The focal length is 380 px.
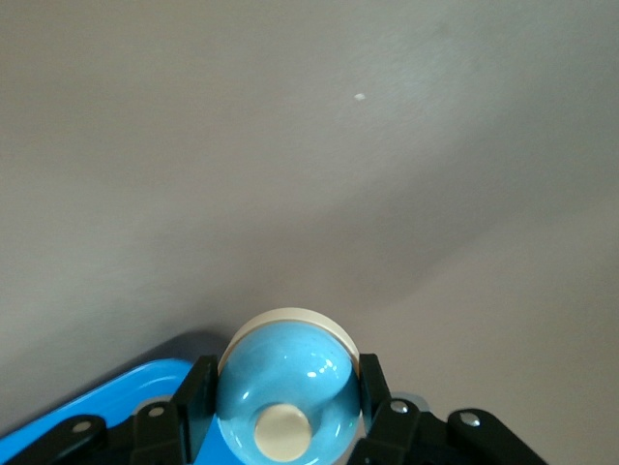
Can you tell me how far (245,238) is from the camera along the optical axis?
0.265 m

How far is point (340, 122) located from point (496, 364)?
216 millimetres

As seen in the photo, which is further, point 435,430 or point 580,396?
point 580,396

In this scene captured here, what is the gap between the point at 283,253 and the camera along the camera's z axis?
267 millimetres

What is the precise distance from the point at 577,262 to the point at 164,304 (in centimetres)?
30.5

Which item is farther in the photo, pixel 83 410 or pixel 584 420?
pixel 584 420

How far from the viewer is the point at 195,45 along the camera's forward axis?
0.246 metres

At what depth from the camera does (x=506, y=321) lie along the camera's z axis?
0.280 metres

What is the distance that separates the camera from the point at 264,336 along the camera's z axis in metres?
0.140

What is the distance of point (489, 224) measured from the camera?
26.8 cm

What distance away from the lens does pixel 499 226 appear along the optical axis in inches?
10.58

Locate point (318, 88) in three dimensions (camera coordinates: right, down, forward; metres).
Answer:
(0.005, -0.098, 0.252)

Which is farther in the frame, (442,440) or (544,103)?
(544,103)

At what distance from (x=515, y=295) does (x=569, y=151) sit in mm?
110

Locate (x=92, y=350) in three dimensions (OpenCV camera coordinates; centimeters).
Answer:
(-16.1, 8.5, 27.2)

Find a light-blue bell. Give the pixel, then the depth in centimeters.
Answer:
[288,391], 12.7 centimeters

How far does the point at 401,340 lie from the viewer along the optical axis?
27.9 cm
